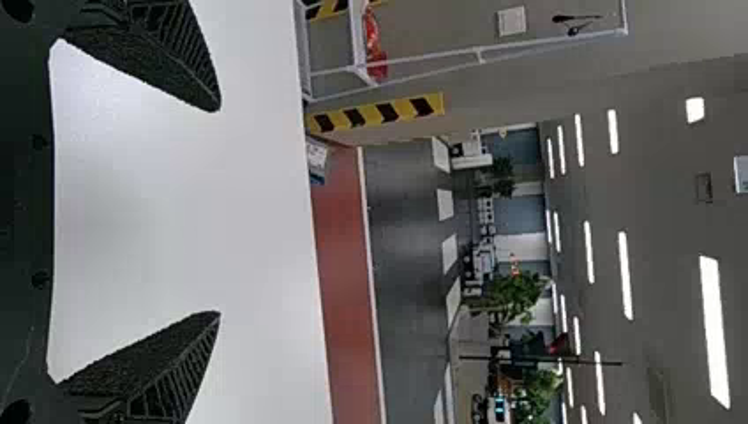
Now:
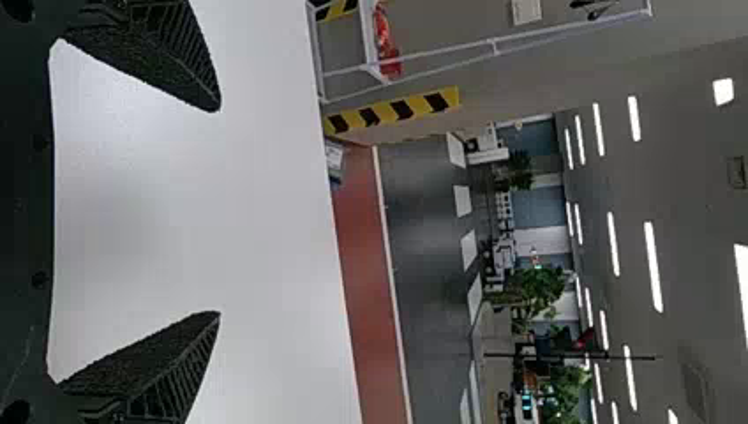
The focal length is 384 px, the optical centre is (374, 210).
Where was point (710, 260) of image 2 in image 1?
[677, 271]
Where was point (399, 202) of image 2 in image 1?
[382, 203]
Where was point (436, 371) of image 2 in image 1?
[412, 372]
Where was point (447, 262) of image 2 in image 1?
[426, 264]
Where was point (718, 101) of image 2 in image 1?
[690, 119]
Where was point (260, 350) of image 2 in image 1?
[234, 336]
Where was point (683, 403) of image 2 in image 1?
[647, 408]
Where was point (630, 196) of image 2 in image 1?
[606, 207]
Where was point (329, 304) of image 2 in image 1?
[303, 297]
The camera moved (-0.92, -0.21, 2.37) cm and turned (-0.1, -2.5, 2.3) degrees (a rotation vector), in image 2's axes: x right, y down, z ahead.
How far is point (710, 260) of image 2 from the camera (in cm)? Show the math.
Same point in image 1: (677, 271)
Lens distortion: small
Corrected for the turn = (677, 271) rotated by (0.1, 2.5, -2.3) degrees = (707, 260)
Disparity in x = 707 - 710 = -3 px, too small to triangulate
Estimated depth: about 377.7 cm
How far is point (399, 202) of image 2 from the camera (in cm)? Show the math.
Same point in image 1: (382, 203)
Lens distortion: small
Corrected for the turn = (382, 203) rotated by (0.1, 2.5, -2.3) degrees = (398, 202)
Disparity in x = 398 - 399 = -1 px, too small to triangulate
Estimated depth: about 372.7 cm
